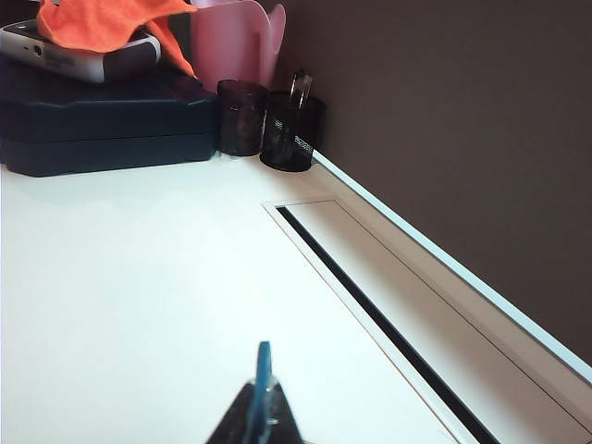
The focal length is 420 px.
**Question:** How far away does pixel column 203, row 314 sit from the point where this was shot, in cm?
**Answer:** Around 35.4 centimetres.

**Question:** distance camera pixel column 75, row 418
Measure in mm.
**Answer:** Maybe 259 millimetres.

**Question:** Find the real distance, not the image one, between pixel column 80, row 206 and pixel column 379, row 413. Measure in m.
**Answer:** Roughly 0.374 metres in a straight line.

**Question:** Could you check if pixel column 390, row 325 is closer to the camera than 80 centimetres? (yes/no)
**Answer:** Yes.

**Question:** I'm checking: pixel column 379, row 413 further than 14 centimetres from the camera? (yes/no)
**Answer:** Yes.

